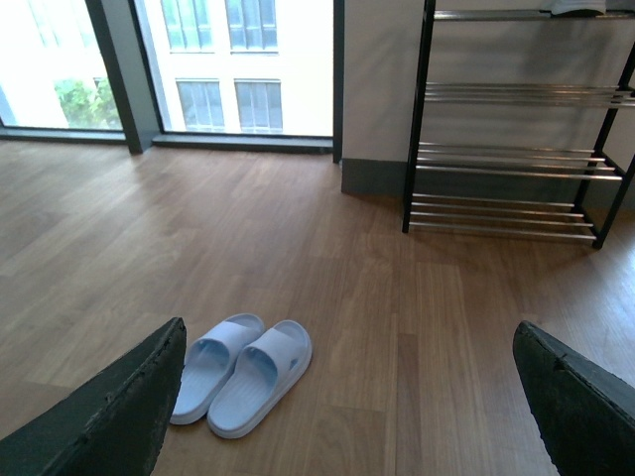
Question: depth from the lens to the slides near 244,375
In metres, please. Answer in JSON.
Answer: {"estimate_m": 0.682}

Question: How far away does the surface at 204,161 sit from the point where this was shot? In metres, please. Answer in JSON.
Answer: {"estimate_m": 1.583}

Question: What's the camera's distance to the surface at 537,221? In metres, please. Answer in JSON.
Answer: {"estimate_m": 1.090}

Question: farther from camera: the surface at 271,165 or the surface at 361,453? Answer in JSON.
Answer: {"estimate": "surface at 271,165"}

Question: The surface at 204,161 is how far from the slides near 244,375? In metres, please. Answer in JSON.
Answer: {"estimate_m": 1.109}

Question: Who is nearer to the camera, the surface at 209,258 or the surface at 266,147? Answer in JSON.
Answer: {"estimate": "surface at 209,258"}

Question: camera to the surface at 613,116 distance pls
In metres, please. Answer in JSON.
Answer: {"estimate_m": 1.033}

